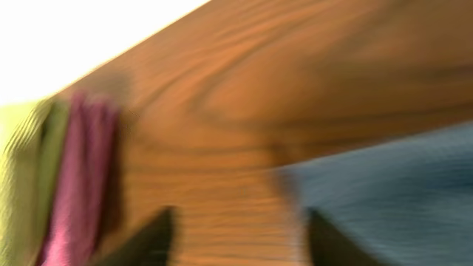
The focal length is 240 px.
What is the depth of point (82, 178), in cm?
19.6
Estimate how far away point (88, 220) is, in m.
0.197
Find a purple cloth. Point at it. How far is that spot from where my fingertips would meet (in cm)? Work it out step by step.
Where the fingertips would meet: pixel (236, 218), depth ≈ 9.5 cm
Purple cloth: pixel (69, 244), depth ≈ 17.4 cm
Ahead = object depth − fingertip depth = 17.4 − 9.5 = 7.9 cm
Right of the fingertips ≈ -12.2 cm
Down from the fingertips ≈ 4.8 cm
Straight-line distance = √(ahead² + right² + down²) = √(7.9² + (-12.2)² + 4.8²) = 15.3 cm
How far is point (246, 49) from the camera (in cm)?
18.0
